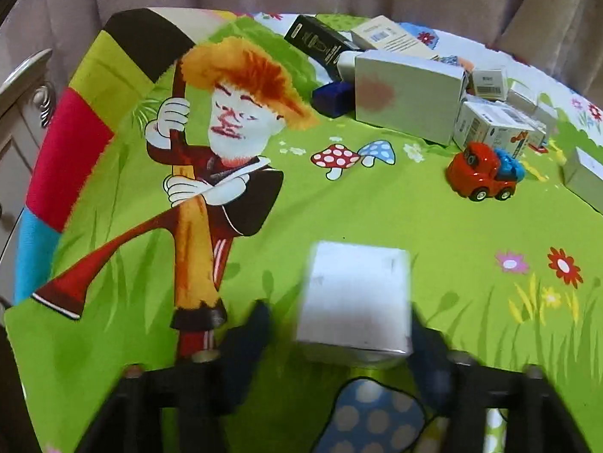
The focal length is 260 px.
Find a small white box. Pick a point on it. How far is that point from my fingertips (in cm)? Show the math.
Where the fingertips would meet: pixel (332, 304), depth ≈ 13.1 cm
Small white box: pixel (356, 299), depth ≈ 9.3 cm
Ahead = object depth - fingertip depth = 9.3 - 13.1 = -3.8 cm
Right of the fingertips ≈ 0.9 cm
Down from the fingertips ≈ -1.2 cm
Total distance = sqrt(ahead^2 + right^2 + down^2) = sqrt((-3.8)^2 + 0.9^2 + (-1.2)^2) = 4.1 cm
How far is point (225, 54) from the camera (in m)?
0.155
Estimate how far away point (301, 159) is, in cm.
19.0
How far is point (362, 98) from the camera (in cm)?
20.4
